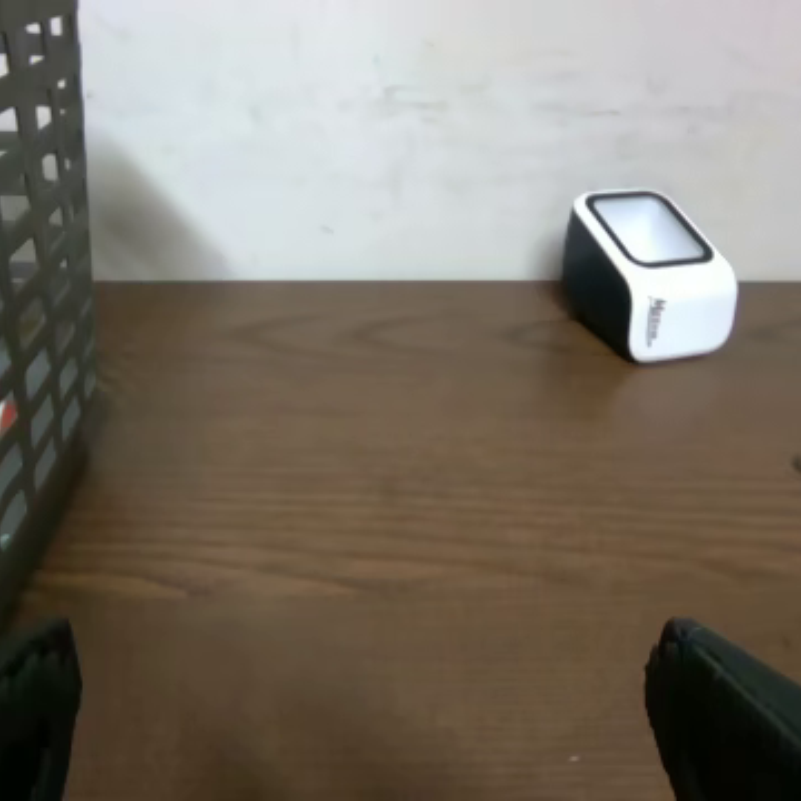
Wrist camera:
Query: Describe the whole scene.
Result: A brown wood-grain surface stretches back to a pale, slightly marked wall. A small white and black device with a framed window on top sits near the wall on the right, and a grey perforated container stands on the left. Two dark gripper fingers show in the lower corners.
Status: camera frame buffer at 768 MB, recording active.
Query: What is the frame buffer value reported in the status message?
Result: The frame buffer is at 768 MB.
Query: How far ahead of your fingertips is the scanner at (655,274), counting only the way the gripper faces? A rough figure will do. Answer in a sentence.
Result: In the pointing direction, the distance still to close between the jaws and the scanner at (655,274) is 399 millimeters.
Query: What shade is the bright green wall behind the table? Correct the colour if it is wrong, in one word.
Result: White
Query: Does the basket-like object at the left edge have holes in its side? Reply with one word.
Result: Yes
